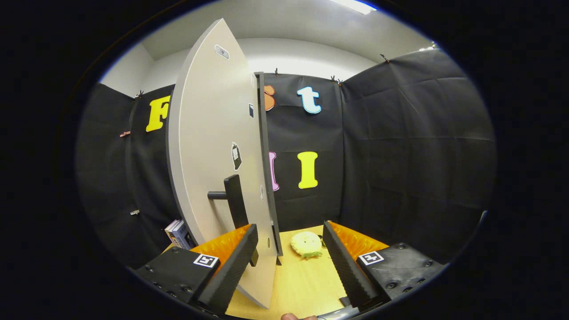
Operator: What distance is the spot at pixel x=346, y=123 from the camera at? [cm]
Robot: The camera is 111.6 centimetres from the spot at pixel x=346, y=123.
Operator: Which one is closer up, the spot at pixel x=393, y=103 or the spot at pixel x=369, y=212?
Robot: Looks like the spot at pixel x=393, y=103.
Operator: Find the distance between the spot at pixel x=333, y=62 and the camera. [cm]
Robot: Approximately 110.0 centimetres.
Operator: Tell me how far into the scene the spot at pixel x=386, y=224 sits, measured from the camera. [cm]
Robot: 76.8 centimetres or so.
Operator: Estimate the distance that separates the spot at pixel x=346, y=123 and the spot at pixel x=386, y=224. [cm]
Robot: Straight line: 96.7 centimetres.
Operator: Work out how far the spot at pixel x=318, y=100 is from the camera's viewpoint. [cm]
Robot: Estimated at 106.3 centimetres.
